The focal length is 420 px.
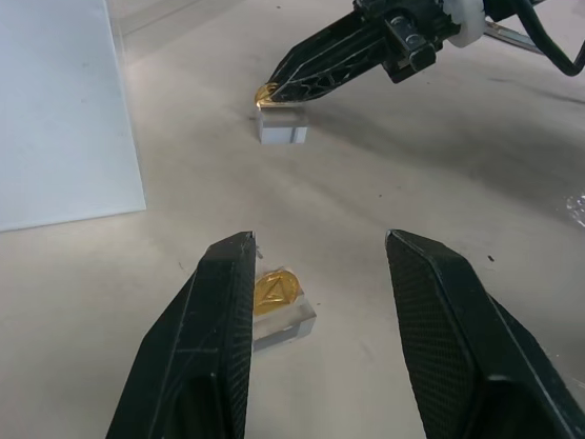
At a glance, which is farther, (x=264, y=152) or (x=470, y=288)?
(x=264, y=152)

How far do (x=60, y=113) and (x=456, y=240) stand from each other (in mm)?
211

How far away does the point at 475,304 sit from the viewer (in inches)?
2.67

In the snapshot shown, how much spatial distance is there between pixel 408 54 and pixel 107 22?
14.2cm

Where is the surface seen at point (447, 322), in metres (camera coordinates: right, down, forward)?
(0.025, 0.016, 0.067)

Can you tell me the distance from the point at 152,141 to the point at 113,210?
6.0cm

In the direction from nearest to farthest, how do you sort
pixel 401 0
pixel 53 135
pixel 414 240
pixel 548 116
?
pixel 414 240, pixel 53 135, pixel 401 0, pixel 548 116

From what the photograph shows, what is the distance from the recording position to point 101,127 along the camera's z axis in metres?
0.181

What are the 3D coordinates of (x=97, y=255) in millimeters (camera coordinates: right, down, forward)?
(-96, 18, 202)

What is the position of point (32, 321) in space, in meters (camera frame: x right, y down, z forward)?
(-0.113, 0.044, 0.177)

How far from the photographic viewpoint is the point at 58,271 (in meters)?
0.194

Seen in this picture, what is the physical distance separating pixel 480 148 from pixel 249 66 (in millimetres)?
184

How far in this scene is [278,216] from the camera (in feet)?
0.771

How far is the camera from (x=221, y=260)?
3.16 inches

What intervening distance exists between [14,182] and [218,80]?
16.8 cm

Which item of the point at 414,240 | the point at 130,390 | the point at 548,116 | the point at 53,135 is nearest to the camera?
the point at 130,390

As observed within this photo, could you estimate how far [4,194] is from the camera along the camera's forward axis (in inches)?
7.58

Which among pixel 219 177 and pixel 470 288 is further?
pixel 219 177

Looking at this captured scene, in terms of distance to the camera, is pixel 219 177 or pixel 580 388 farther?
pixel 219 177

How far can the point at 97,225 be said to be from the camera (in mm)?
214

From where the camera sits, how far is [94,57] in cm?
15.6

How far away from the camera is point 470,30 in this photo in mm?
221
